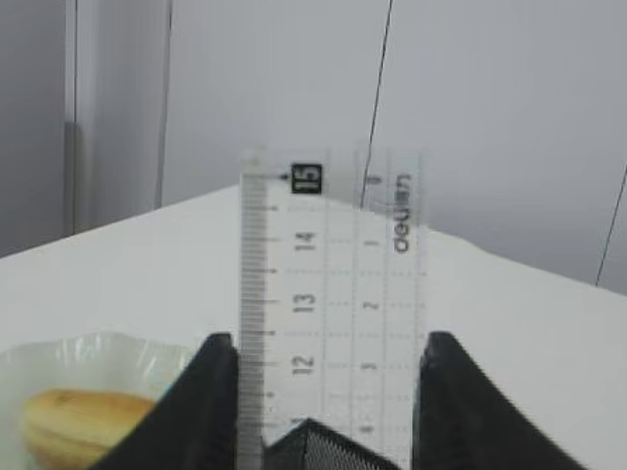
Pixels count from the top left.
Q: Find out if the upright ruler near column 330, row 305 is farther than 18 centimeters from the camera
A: no
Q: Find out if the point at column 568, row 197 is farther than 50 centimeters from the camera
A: yes
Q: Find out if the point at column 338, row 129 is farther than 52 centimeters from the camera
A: yes
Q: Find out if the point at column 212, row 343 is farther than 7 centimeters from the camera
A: yes
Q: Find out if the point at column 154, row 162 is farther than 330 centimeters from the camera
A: no
